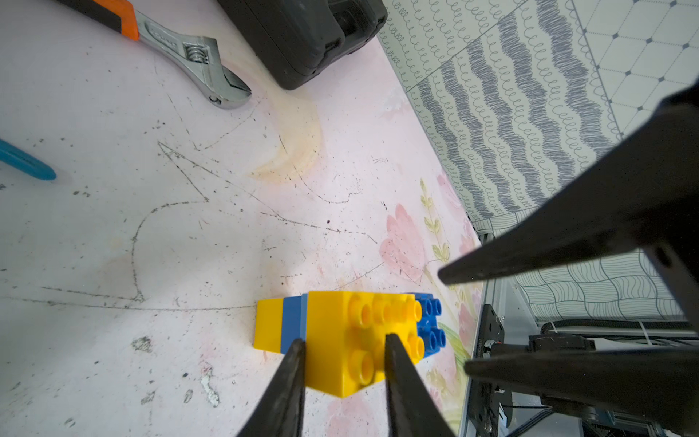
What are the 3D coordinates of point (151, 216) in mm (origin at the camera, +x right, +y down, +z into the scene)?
(-126, 3, 160)

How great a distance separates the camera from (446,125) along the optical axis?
569 millimetres

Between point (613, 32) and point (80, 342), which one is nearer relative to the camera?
point (80, 342)

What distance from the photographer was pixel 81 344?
0.126m

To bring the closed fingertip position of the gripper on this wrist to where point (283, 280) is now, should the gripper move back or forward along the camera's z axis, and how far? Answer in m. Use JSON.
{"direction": "forward", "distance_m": 0.115}

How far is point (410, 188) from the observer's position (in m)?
0.406

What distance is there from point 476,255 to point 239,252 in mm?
166

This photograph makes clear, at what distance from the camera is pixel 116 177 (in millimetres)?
153

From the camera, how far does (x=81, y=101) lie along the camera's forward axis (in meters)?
0.151

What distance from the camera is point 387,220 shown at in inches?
13.31

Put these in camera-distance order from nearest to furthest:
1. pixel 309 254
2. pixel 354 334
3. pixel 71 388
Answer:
pixel 354 334 < pixel 71 388 < pixel 309 254

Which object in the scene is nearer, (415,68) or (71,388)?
(71,388)

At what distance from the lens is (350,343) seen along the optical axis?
0.087 meters

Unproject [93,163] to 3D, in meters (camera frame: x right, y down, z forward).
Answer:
(-0.152, -0.028, 0.148)

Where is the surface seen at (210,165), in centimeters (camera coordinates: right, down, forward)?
(-10.6, -3.5, 19.4)

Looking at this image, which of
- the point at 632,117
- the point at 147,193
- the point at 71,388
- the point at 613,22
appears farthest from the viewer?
the point at 632,117

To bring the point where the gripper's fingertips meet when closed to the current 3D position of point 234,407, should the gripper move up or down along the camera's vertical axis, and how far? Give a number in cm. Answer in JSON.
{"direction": "down", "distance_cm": 7.1}

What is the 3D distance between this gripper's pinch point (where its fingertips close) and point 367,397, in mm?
187

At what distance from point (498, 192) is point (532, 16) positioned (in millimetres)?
316

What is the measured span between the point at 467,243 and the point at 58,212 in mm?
562

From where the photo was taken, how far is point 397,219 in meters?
0.355

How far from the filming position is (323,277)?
240mm

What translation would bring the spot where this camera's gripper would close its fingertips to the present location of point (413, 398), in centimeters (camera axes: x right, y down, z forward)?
(1.8, -0.4, -3.0)

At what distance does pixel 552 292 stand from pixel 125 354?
0.823 m

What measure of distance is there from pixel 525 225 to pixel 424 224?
0.335 metres

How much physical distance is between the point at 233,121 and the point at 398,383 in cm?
22.3

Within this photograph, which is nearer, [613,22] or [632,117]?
[613,22]
